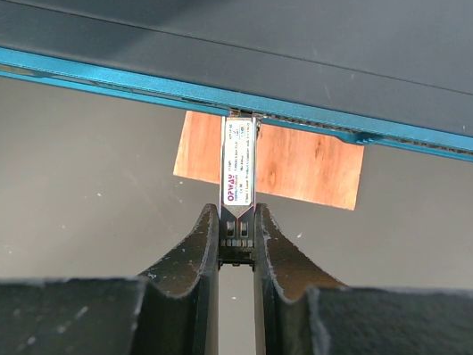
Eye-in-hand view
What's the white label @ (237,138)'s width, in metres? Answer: 0.011 m
